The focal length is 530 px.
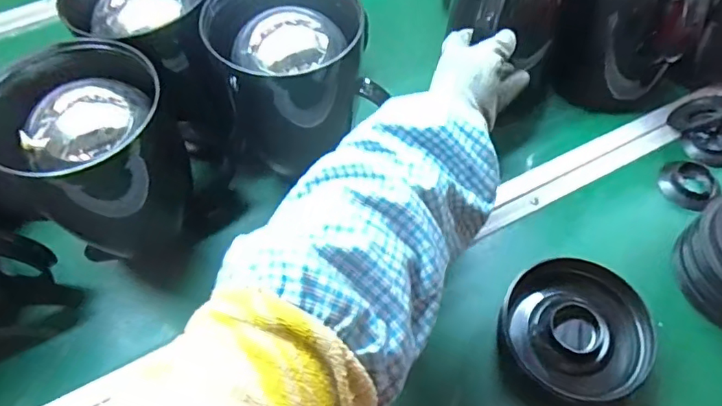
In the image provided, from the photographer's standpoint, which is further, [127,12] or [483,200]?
[127,12]

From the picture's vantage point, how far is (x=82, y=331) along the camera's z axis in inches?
20.39

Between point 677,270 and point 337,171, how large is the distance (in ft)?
1.17

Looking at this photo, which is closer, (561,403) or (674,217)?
(561,403)

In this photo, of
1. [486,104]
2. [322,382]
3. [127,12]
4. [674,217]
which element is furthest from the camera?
[674,217]

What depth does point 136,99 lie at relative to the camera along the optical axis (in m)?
0.43

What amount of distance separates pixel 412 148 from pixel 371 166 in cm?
5.3

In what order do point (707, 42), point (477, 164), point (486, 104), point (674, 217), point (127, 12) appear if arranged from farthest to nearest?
point (707, 42) → point (674, 217) → point (127, 12) → point (486, 104) → point (477, 164)

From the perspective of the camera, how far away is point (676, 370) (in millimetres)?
460

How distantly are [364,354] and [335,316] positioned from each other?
0.081 ft

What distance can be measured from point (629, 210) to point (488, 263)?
16.5 centimetres

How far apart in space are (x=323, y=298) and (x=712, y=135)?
519mm

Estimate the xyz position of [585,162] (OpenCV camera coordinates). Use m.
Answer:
(0.244, -0.043, 0.572)

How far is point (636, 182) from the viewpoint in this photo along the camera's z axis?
0.56 m

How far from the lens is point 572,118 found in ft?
2.08

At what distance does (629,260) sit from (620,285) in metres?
0.07

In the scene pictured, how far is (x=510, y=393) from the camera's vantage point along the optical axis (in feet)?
1.50

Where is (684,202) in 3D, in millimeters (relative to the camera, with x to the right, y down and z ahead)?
(330, 0, 534)

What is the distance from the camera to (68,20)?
460mm

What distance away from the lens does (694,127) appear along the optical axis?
57.4 centimetres

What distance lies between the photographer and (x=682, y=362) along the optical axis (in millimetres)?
462

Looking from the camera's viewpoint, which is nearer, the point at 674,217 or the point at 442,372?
the point at 442,372

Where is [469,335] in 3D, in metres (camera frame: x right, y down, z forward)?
(0.098, 0.119, 0.473)
